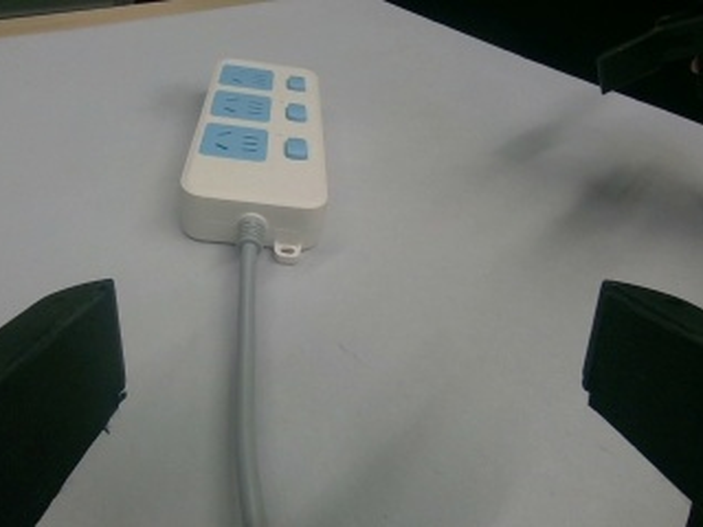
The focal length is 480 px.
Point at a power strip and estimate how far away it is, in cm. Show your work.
Position in the image: (255, 159)
Endpoints: (195, 138), (326, 174)
Size in pixels = √((326 - 195)² + (174 - 138)²) = 136 px
True size ≈ 7.2 cm
Depth = focal length · true size / size in pixels = 480 · 7.2 / 136 = 25.4 cm
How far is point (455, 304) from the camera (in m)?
0.235
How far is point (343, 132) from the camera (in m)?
0.341
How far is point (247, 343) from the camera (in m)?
0.188
